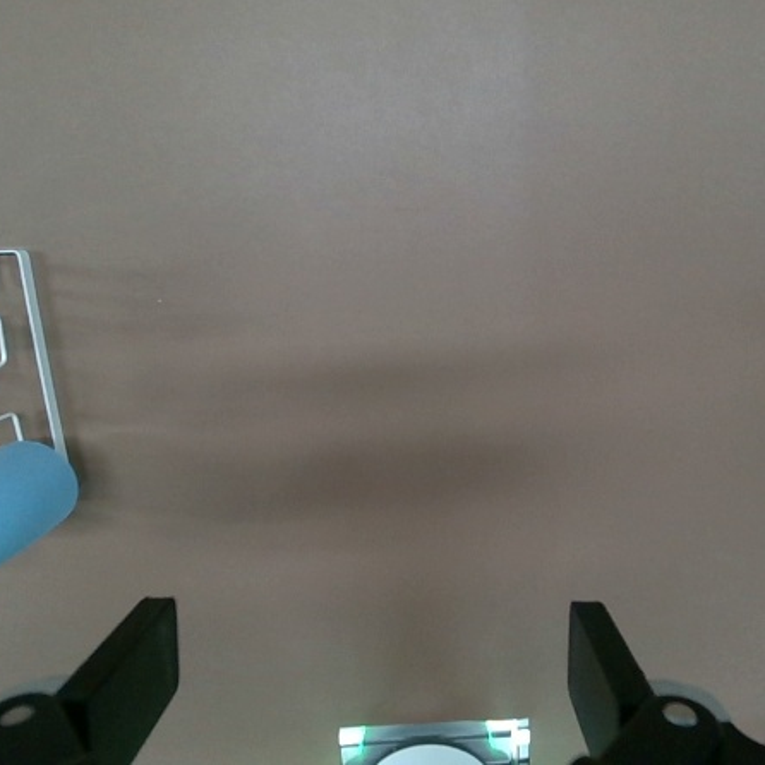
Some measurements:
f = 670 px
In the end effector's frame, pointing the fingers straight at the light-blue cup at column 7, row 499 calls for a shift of 295 millimetres to the left and 69 millimetres down.
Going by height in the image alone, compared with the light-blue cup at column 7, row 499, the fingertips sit lower.
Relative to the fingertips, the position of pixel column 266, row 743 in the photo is lower.
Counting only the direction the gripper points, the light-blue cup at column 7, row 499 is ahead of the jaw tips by 319 millimetres.
